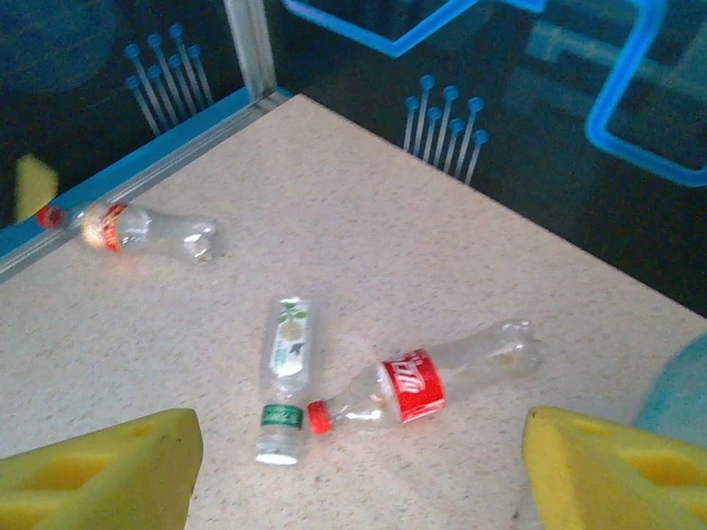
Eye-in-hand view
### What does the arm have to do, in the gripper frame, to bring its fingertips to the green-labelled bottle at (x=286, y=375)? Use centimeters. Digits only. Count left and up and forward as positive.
[6.8, -20.0, 25.5]

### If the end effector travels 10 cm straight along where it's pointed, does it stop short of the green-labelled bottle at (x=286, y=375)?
Yes

